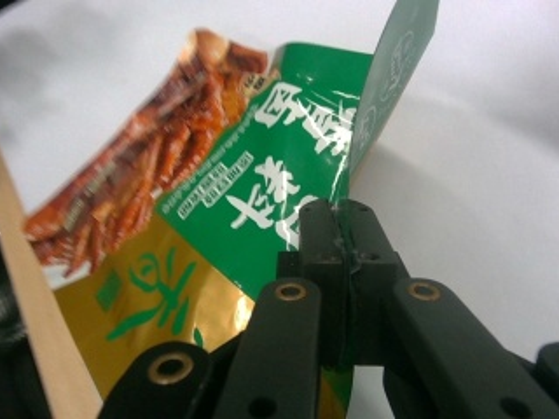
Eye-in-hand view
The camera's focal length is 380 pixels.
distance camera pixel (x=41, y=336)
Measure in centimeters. 18.6 centimetres
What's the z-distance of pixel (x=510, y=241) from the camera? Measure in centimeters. 13.8 centimetres
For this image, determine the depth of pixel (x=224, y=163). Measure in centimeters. 18.8 centimetres
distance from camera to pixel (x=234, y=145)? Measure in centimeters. 19.1 centimetres
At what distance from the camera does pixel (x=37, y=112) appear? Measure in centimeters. 27.9 centimetres
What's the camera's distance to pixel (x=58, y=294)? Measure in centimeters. 18.7 centimetres
